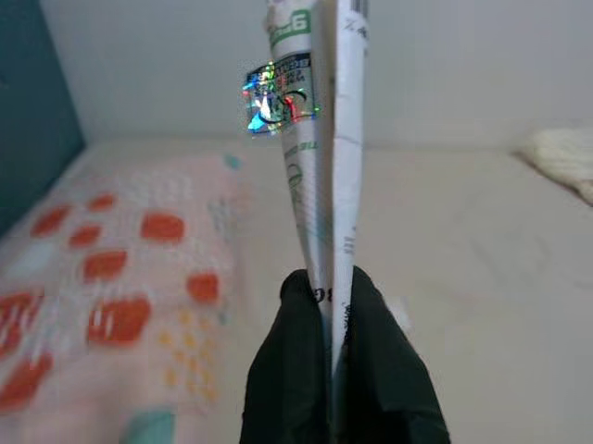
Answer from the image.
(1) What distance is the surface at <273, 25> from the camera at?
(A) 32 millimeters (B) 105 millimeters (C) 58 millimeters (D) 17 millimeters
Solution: (B) 105 millimeters
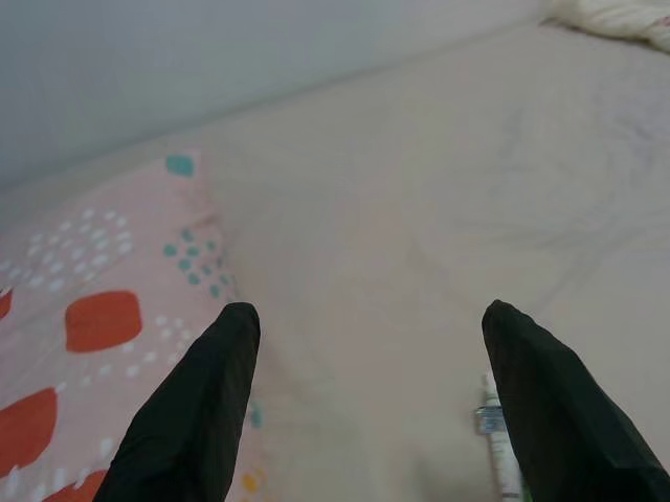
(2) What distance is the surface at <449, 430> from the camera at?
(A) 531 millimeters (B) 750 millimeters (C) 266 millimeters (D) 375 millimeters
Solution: (D) 375 millimeters
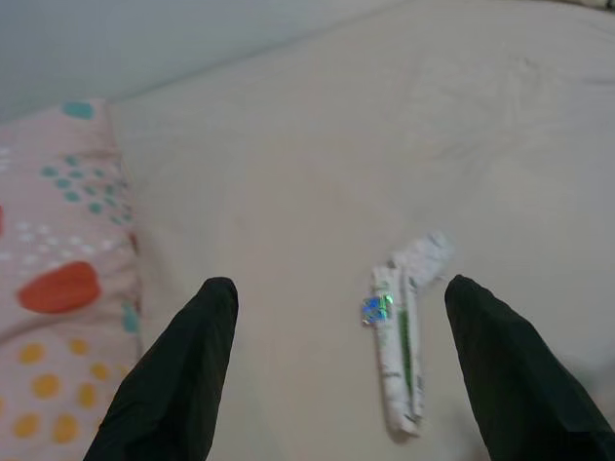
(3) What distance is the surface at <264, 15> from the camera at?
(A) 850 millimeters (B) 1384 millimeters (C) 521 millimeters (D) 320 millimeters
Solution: (A) 850 millimeters
